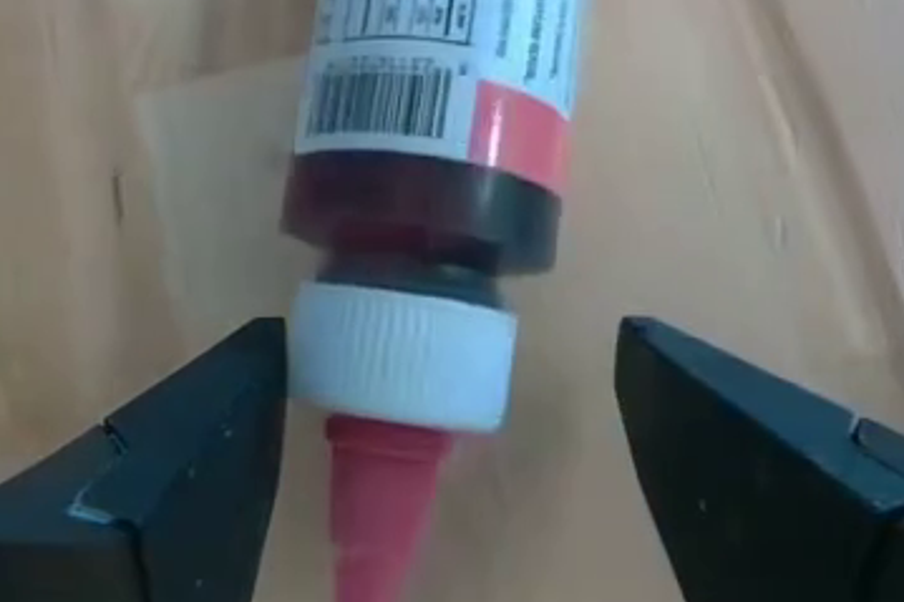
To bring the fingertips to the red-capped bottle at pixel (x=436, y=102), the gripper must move 6 mm to the left, 37 mm up and 7 mm back.
